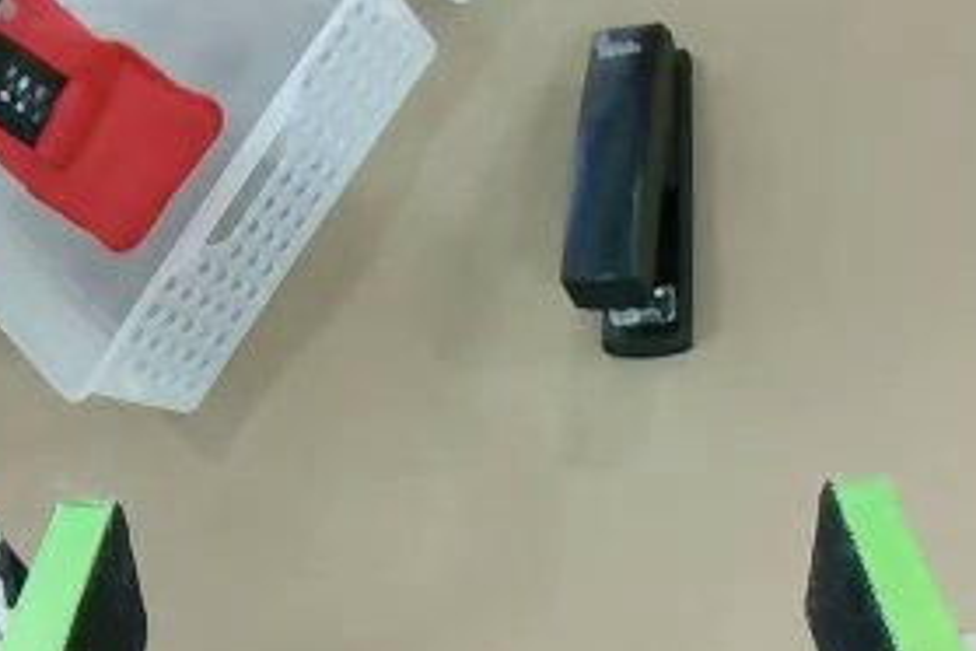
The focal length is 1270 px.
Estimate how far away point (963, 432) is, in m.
0.388
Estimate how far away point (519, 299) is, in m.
0.484
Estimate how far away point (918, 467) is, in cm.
39.1
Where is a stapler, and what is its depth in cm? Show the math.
Position in the image: (624, 187)
Endpoints: (627, 26), (627, 355)
Size in the image = 355 - 26 = 329 px
Physical size ≈ 11.9 cm
Depth = focal length × physical size / size in the image = 1270 × 11.9 / 329 = 45.9 cm
